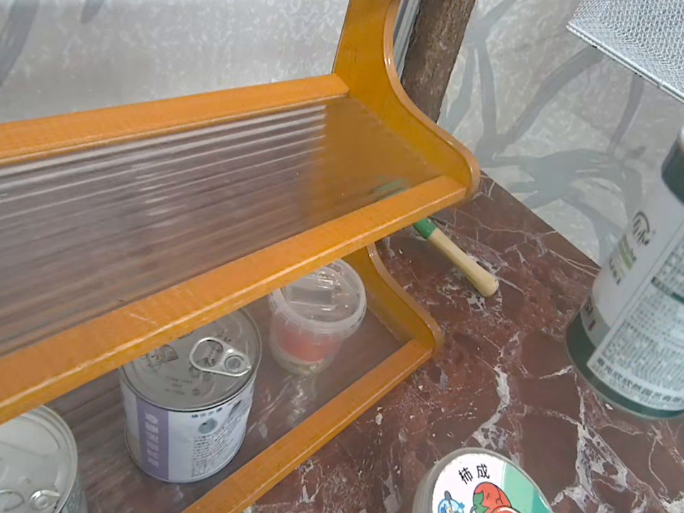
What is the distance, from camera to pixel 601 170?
0.65 m

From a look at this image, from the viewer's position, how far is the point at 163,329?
0.627 ft

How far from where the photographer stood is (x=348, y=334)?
331mm

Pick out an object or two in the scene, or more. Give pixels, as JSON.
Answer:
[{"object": "clear cup", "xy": [315, 316]}]

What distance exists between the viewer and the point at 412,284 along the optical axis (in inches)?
19.41

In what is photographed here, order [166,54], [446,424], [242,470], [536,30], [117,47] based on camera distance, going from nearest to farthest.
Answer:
1. [242,470]
2. [446,424]
3. [117,47]
4. [166,54]
5. [536,30]

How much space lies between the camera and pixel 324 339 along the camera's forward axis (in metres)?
0.32

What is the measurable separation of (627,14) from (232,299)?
589 millimetres

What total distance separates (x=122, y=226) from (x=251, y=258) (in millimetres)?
62

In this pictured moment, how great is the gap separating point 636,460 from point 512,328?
15.4 centimetres

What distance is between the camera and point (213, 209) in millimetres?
254

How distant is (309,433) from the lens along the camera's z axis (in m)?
0.33

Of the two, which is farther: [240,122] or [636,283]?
[240,122]

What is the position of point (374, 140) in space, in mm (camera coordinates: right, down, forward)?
(24, -79, 354)

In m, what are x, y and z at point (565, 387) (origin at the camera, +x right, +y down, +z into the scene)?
(0.219, 0.121, 0.453)

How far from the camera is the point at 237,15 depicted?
59.6 centimetres

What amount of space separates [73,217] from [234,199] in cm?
7.7
